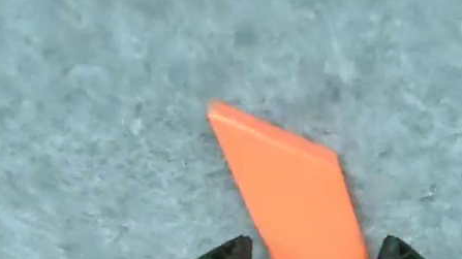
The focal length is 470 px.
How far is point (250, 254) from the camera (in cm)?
12.2
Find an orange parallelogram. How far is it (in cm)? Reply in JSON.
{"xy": [287, 175], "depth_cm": 11.6}
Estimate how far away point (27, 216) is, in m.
0.135
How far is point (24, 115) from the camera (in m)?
0.120
